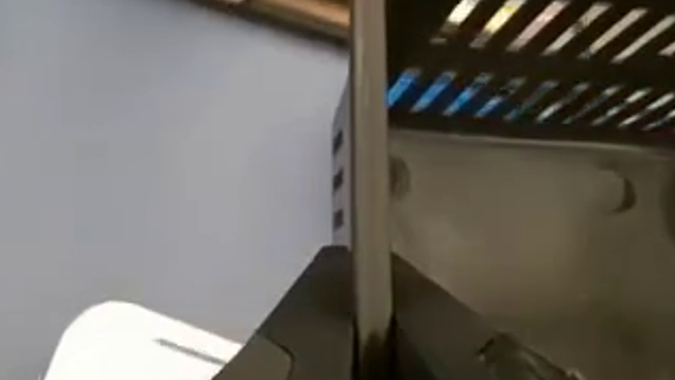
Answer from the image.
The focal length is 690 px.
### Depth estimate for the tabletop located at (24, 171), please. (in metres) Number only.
0.451

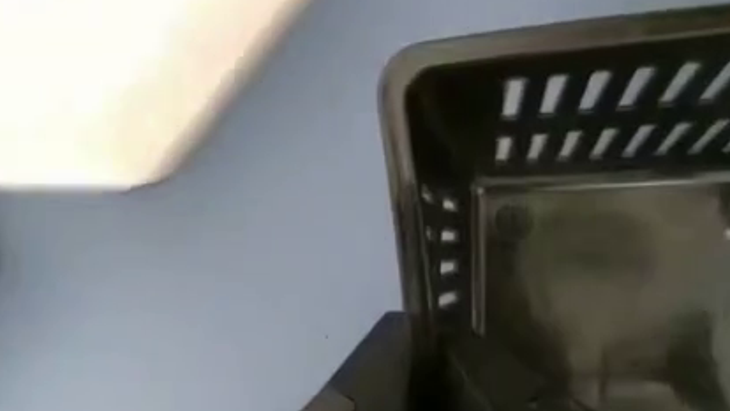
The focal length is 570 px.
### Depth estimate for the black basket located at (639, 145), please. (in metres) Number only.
0.125

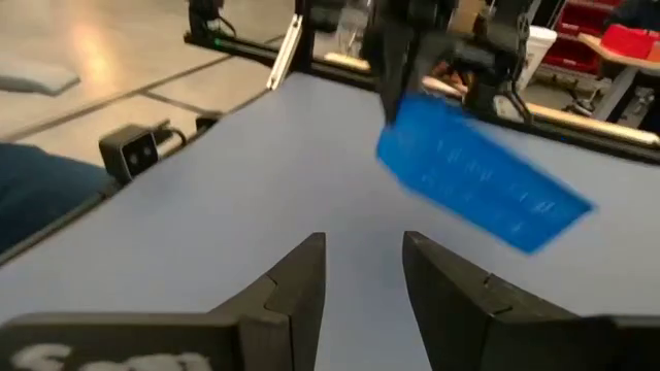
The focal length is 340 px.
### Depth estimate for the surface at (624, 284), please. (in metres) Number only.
0.331

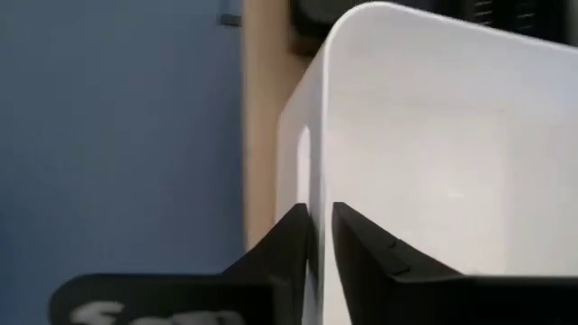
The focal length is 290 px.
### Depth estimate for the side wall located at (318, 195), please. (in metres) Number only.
0.096

